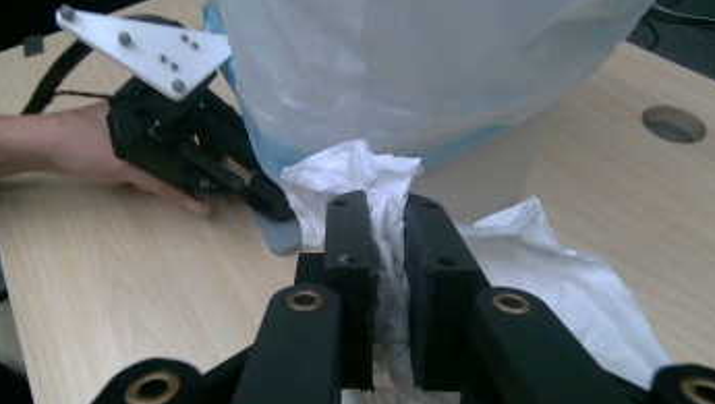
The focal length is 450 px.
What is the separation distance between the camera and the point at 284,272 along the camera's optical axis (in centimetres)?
31.6

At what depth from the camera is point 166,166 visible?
0.285 metres

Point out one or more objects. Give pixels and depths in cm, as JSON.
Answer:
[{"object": "pedal", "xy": [278, 233], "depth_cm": 32.6}, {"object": "crumpled white tissue", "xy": [353, 166], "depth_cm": 11.5}]

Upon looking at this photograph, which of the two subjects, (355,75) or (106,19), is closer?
(355,75)

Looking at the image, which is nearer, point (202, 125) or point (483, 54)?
point (483, 54)

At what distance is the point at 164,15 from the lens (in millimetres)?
553

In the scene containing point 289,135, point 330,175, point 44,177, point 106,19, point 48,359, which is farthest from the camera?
point 44,177

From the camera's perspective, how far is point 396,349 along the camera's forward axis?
0.279 feet

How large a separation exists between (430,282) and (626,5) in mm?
144

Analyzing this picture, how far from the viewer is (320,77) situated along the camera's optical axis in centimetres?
17.1

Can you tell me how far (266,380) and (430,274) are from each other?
0.102 ft

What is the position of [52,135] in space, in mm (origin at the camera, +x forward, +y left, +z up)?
(300, 211, 46)

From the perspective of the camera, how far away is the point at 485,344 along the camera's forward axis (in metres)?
0.063

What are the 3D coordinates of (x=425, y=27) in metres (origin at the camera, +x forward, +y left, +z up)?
(0.151, -0.023, 0.058)

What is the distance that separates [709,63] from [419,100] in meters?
1.859

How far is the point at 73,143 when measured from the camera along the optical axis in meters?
0.299

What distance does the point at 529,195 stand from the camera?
0.353m
